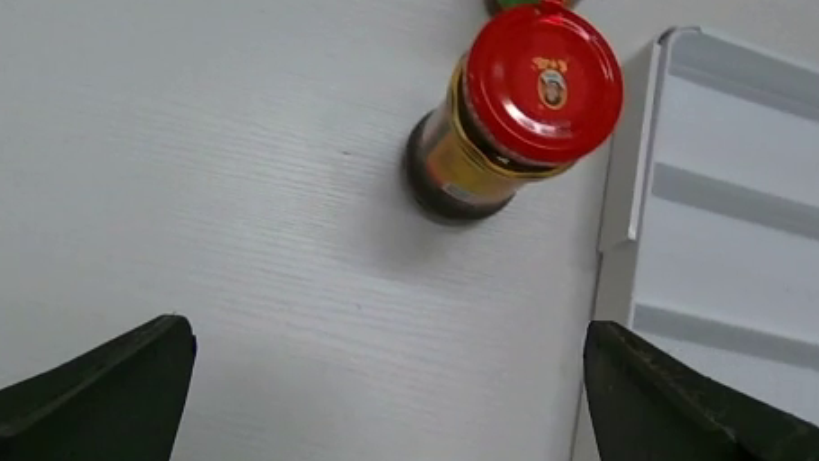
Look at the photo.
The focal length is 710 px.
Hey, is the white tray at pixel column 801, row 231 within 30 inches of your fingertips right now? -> Yes
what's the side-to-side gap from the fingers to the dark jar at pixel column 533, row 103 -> 5.2 centimeters right
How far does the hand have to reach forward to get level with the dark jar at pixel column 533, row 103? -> ~13.7 centimeters
